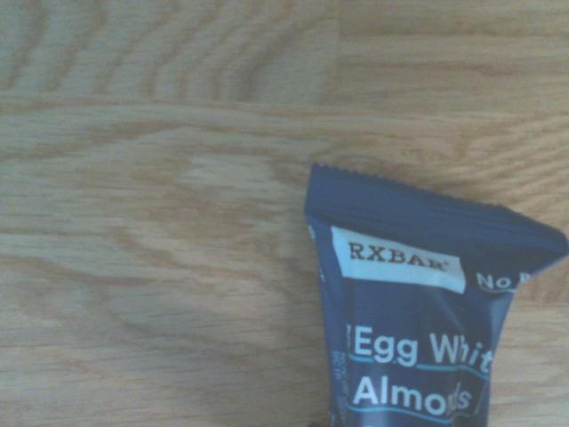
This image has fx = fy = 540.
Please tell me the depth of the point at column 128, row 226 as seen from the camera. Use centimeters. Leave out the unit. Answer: 14.5
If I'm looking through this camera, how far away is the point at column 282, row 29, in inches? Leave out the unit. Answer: 5.8
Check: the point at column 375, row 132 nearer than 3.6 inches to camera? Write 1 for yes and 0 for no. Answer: 0
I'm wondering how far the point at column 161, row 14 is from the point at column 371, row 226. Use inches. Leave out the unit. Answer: 3.2
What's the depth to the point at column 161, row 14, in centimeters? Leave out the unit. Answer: 14.7
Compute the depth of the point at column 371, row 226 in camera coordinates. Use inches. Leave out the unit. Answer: 5.2
